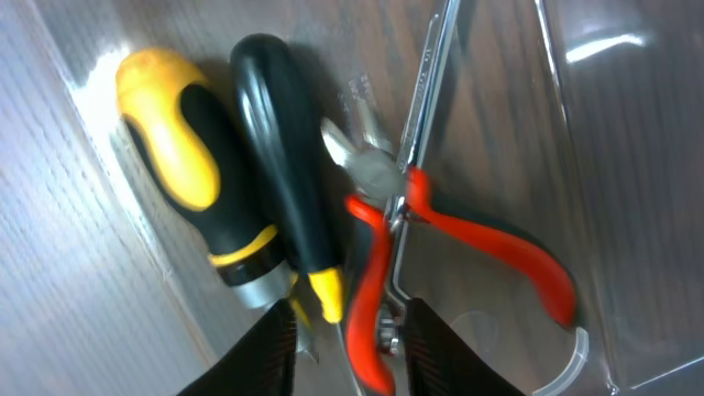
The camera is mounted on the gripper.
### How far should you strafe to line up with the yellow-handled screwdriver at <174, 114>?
left by 4.6 cm

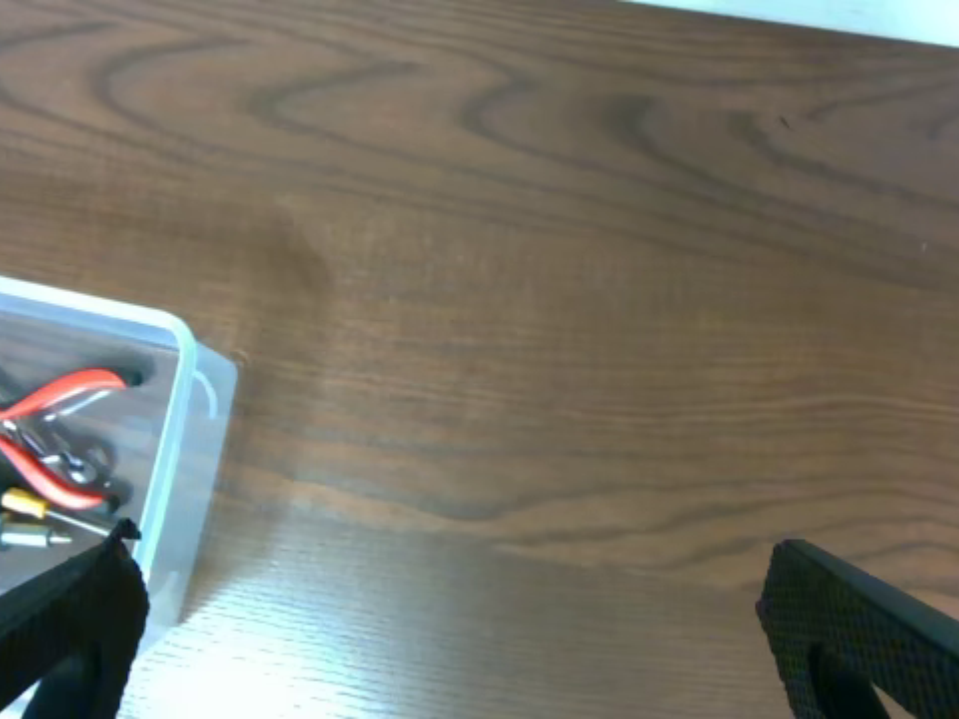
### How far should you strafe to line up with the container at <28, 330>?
left by 25.9 cm

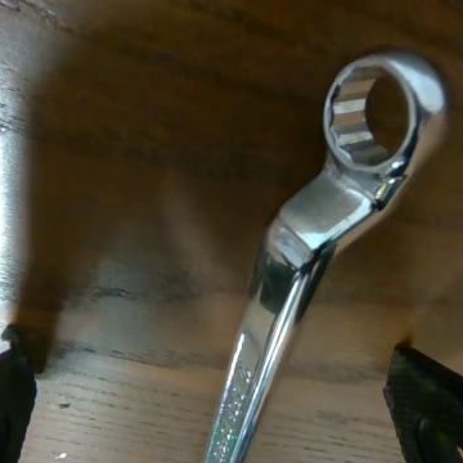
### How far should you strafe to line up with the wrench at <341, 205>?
right by 2.2 cm

